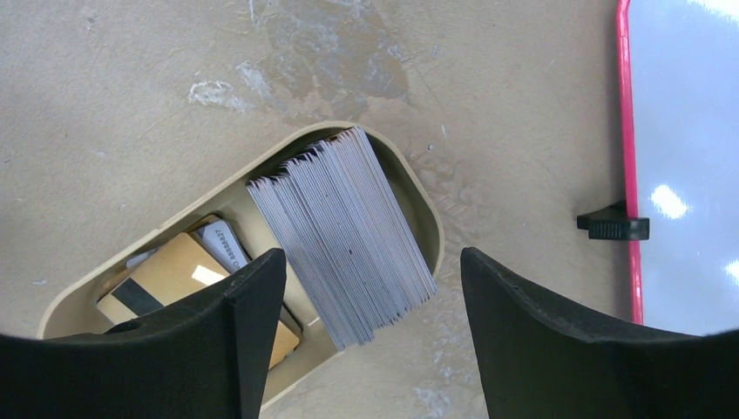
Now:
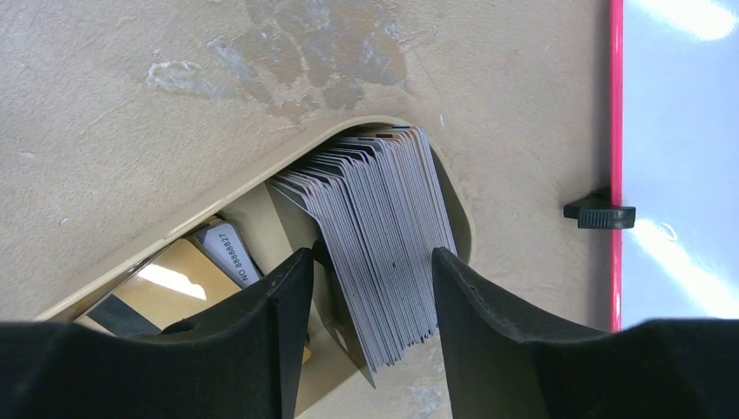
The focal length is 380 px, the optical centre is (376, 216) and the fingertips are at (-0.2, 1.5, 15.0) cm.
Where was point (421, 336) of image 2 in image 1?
[390, 319]
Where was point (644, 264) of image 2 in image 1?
[666, 279]
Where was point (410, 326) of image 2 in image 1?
[377, 308]
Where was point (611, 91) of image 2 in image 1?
[621, 102]
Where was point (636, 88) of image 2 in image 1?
[647, 98]
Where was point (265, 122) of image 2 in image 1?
[281, 130]
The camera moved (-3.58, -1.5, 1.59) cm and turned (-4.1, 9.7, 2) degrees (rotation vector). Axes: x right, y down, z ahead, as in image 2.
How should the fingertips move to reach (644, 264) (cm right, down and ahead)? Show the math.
Match in image 1: (666, 279)
Lens distortion: small
With the camera's turn undone = (666, 279) rotated by (4.1, -9.7, -2) degrees = (575, 238)
Shift in x = 575 − 644 = -69 px
Pixels from centre = 575 − 376 = 199 px
Depth = (focal length × move right − pixels from centre × move ahead) / shift = (380 × (-3.58) − 199 × 1.59) / (-69) = (-1360.4 − 316.41) / (-69) = -1676.81 / (-69) = 24.3 cm
Right of the camera ≈ 17.4 cm
Down from the camera ≈ 3.1 cm
From the fingertips = (right, down, depth) − fingertips = (17.4, 3.1, 24.3) − (-0.2, 1.5, 15.0) = (17.6, 1.6, 9.3) cm
Would the fingertips close on that exact spot? no
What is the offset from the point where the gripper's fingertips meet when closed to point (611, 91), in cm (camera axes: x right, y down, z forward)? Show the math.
Match in image 1: (621, 102)
Lens distortion: small
With the camera's turn undone = (621, 102) rotated by (4.1, -9.7, -2) degrees = (538, 76)
Shift in x = 538 − 611 = -73 px
Pixels from centre = 538 − 376 = 162 px
Depth = (focal length × move right − pixels from centre × move ahead) / shift = (380 × (-3.58) − 162 × 1.59) / (-73) = (-1360.4 − 257.58) / (-73) = -1617.98 / (-73) = 22.2 cm
Right of the camera ≈ 13.9 cm
Down from the camera ≈ -7.4 cm
From the fingertips = (right, down, depth) − fingertips = (13.9, -7.4, 22.2) − (-0.2, 1.5, 15.0) = (14.1, -8.9, 7.2) cm
Would the fingertips close on that exact spot? no
